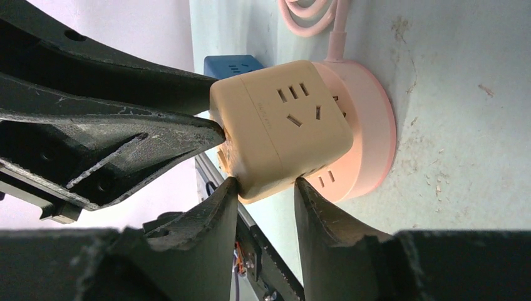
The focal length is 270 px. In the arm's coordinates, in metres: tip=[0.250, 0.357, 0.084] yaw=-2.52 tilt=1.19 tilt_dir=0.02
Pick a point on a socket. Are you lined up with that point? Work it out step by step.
Socket: at (354, 175)
Going straight down, the gripper lands at: (336, 167)
Offset right in the image ≈ 0.013 m
Offset up in the image ≈ -0.001 m
Image right, in the arm's axes = (cos(yaw), sin(yaw)) = (cos(-2.52), sin(-2.52)) = (-0.813, -0.582)
Image up, in the arm's axes = (-sin(yaw), cos(yaw)) = (0.582, -0.813)
Move = offset right × image right + offset up × image up = 0.013 × (-0.813, -0.582) + (-0.001) × (0.582, -0.813) = (-0.011, -0.007) m
New position = tip + move = (0.250, 0.357) + (-0.011, -0.007) = (0.239, 0.350) m
Distance to move = √((-0.011)² + (-0.007)²) = 0.013 m
Lined up (within 0.02 m)? 0.013 < 0.02, so yes
